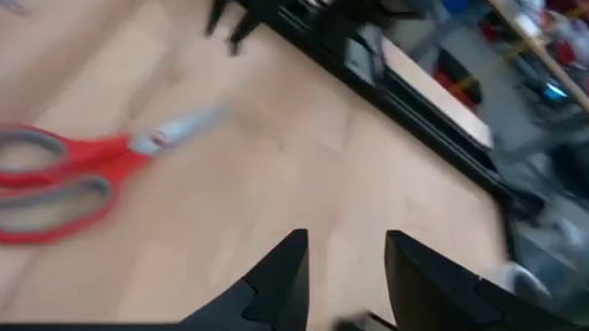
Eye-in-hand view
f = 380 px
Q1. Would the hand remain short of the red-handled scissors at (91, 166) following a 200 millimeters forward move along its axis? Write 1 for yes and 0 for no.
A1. 0

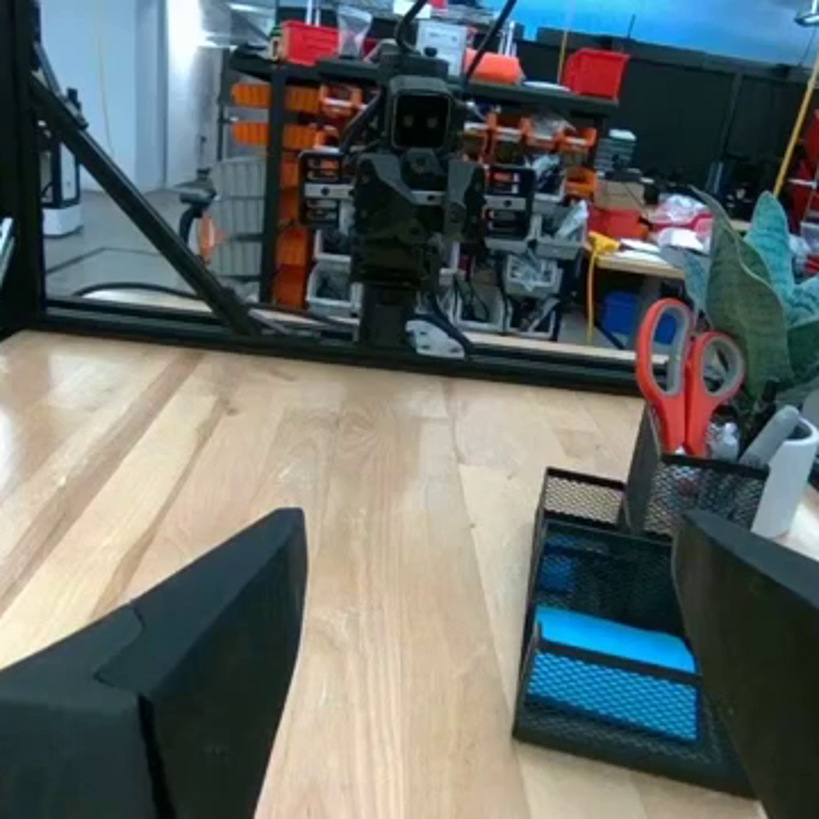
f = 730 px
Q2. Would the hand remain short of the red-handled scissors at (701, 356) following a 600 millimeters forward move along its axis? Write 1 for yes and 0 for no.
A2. 0

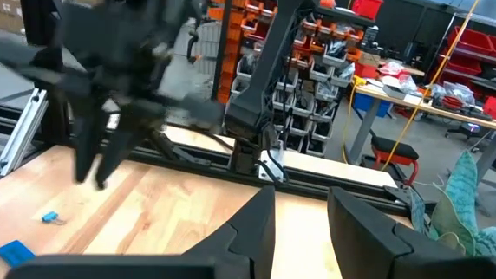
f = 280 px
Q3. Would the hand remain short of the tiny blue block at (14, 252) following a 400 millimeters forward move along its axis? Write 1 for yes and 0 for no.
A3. 0

